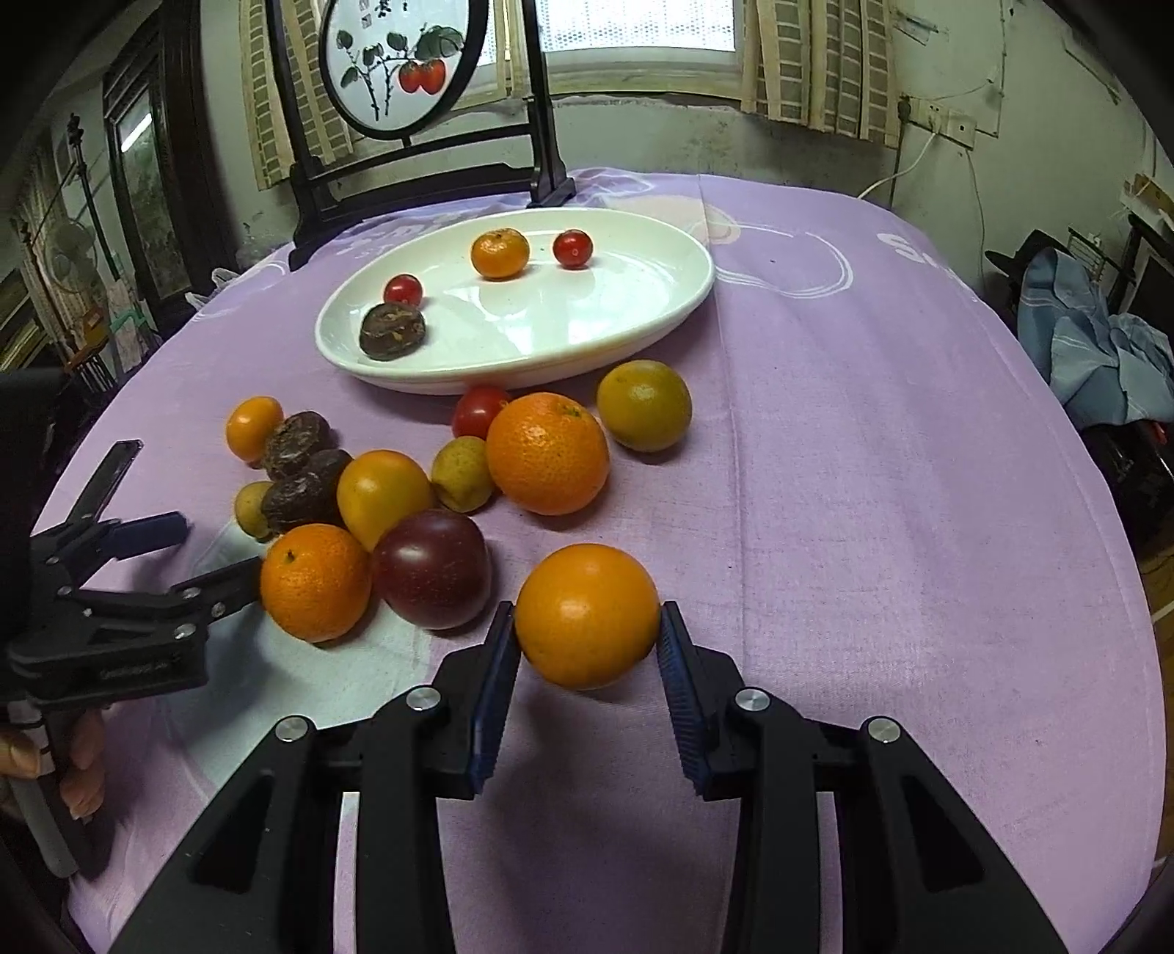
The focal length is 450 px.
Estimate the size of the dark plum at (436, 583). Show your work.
Physical size ≈ 3.8 cm
Endpoints: (413, 514), (452, 630)
Size in pixels = √((452 - 413)² + (630 - 514)²) = 122 px
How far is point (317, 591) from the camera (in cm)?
12.7
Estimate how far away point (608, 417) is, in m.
0.179
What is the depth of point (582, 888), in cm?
9.1
